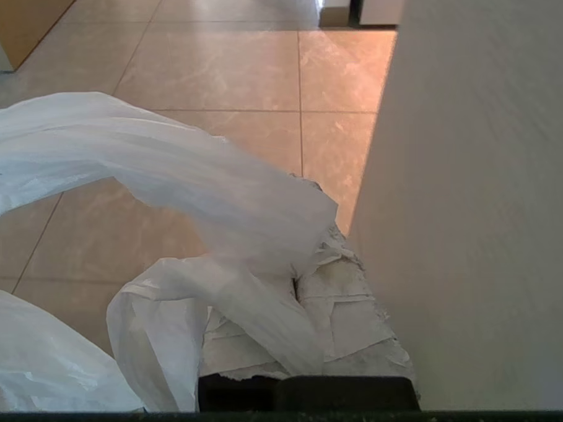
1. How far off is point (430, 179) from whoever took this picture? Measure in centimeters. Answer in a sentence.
Looking through the camera, point (430, 179) is about 33.8cm away.
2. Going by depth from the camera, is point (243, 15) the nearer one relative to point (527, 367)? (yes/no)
No
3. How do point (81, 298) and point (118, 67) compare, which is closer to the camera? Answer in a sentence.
Weighing point (81, 298) against point (118, 67) for camera distance, the nearer is point (81, 298).
